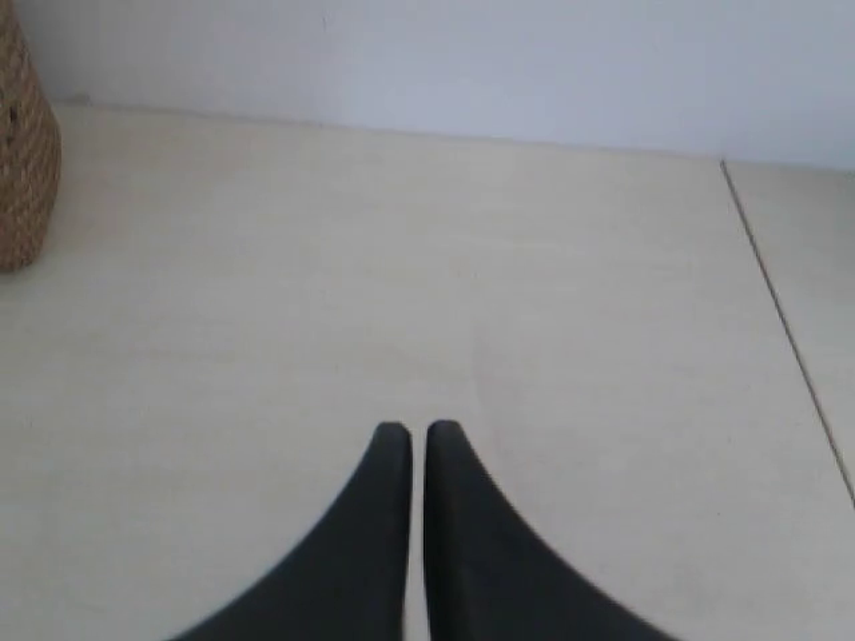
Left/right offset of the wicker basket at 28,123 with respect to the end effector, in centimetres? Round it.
25 cm to the left

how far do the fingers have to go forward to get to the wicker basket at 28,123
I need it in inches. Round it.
14 in

